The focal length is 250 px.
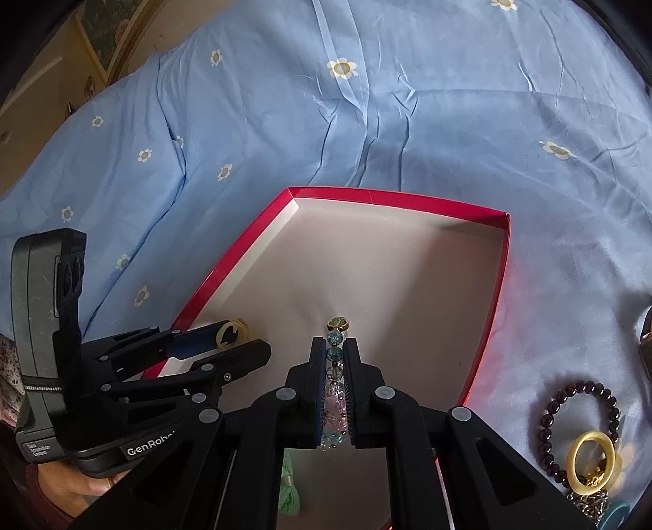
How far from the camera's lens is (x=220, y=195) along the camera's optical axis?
0.419 m

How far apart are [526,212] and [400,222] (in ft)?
0.359

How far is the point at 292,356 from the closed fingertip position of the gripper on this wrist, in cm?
4.4

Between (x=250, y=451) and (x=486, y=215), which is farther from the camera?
(x=486, y=215)

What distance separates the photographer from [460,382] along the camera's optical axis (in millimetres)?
111

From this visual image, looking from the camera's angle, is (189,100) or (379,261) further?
(189,100)

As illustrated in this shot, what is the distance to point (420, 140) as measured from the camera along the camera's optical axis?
26.0 centimetres

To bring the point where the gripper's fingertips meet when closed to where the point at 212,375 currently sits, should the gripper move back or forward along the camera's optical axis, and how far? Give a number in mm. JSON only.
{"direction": "back", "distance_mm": 18}

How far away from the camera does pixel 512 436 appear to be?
8.2cm

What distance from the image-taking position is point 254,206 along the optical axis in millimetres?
335

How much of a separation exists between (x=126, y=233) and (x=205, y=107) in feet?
1.241

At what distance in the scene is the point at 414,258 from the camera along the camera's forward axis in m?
0.173

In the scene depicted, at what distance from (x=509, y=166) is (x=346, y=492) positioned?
0.291 metres

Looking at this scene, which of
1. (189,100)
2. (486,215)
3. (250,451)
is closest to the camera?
(250,451)

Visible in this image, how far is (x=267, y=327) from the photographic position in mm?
183

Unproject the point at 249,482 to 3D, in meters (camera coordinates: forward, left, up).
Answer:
(0.040, 0.018, -0.045)

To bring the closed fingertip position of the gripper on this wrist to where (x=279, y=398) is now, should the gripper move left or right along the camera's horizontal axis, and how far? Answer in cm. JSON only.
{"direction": "left", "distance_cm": 1.8}

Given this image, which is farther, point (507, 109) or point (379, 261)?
point (507, 109)

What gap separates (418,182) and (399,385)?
0.190 m

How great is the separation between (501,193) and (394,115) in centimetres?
22.1

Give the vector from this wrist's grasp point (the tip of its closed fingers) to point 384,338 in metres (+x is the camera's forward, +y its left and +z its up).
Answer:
(0.017, -0.031, 0.001)

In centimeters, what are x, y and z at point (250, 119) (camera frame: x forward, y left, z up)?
(41.6, 16.4, 32.5)

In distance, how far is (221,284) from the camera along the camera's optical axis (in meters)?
0.214

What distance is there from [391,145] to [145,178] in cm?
66.5

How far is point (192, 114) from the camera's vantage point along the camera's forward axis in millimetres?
481

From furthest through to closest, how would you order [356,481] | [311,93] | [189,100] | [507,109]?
[189,100]
[311,93]
[507,109]
[356,481]

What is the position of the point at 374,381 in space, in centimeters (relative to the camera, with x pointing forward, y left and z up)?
(8.5, -1.6, -3.7)
